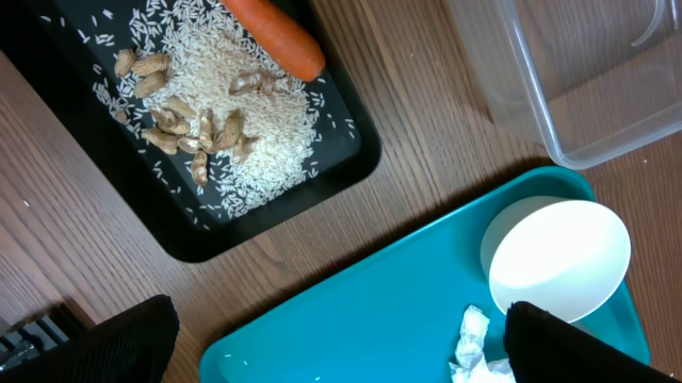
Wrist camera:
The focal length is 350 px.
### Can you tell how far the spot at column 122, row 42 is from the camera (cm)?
The spot at column 122, row 42 sits about 25.1 centimetres away.

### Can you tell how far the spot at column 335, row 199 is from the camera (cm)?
The spot at column 335, row 199 sits about 30.4 centimetres away.

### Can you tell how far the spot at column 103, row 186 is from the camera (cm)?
The spot at column 103, row 186 sits about 28.9 centimetres away.

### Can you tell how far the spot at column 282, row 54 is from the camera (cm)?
The spot at column 282, row 54 sits about 24.1 centimetres away.

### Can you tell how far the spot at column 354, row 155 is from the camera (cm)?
The spot at column 354, row 155 sits about 29.1 centimetres away.

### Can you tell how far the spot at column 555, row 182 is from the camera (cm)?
The spot at column 555, row 182 sits about 30.4 centimetres away.

